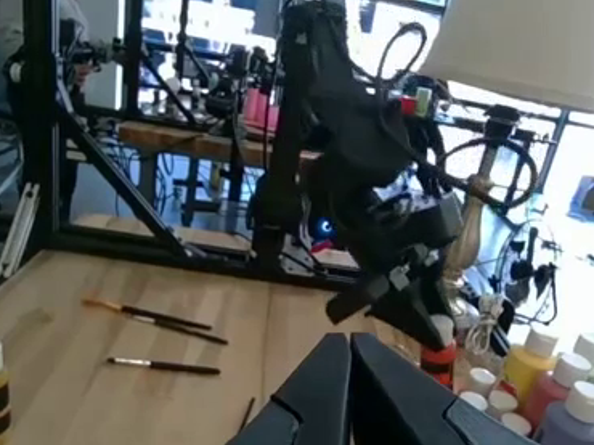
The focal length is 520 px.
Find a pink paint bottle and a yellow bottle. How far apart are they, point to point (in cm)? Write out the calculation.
Pink paint bottle: pixel (573, 368), depth ≈ 45.5 cm
Yellow bottle: pixel (530, 360), depth ≈ 50.3 cm
Difference across the image ≈ 1.8 cm
Depth difference = 50.3 - 45.5 = 4.8 cm
Straight-line distance = sqrt(difference across the image^2 + depth difference^2) = sqrt(1.8^2 + 4.8^2) = 5.1 cm
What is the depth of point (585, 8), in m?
0.610
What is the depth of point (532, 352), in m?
0.508
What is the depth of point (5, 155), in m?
3.465
